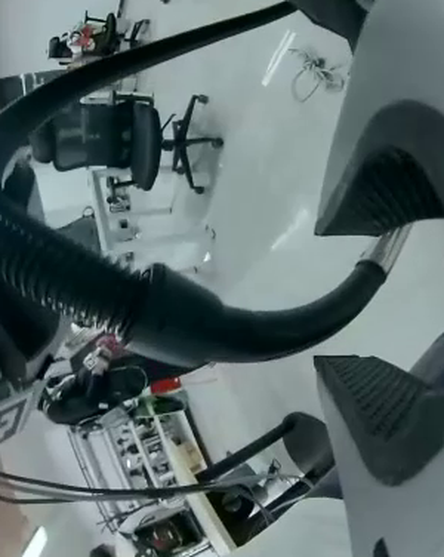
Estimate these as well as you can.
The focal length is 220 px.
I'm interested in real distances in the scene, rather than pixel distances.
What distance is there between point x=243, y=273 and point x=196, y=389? Looks like 197.2 centimeters.
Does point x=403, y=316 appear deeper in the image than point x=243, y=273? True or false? false
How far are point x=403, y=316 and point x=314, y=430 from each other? The distance is about 81.6 centimeters.
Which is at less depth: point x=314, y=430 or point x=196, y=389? The nearer one is point x=314, y=430.
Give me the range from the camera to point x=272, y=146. I'd estimate 99.0 centimeters.
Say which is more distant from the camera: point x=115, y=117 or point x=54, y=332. Looks like point x=115, y=117.
